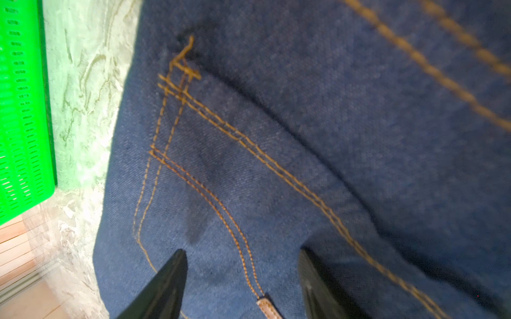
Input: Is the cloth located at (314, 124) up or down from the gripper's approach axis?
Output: Move up.
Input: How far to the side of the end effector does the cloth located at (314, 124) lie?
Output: Roughly 0.030 m to the right for the cloth.
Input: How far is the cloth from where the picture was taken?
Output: Roughly 0.071 m.
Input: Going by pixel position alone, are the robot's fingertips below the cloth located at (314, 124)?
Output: Yes.
